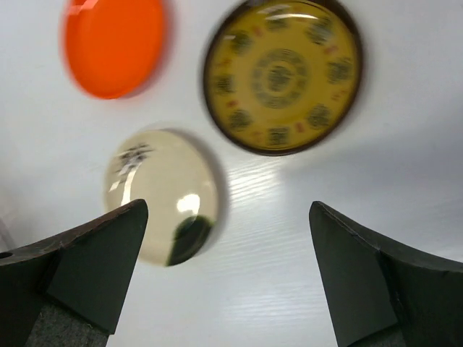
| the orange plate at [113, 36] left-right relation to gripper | left |
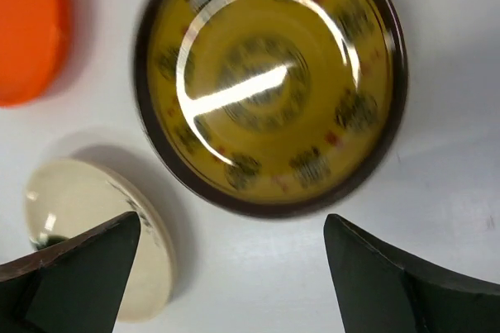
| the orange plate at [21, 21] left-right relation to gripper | left |
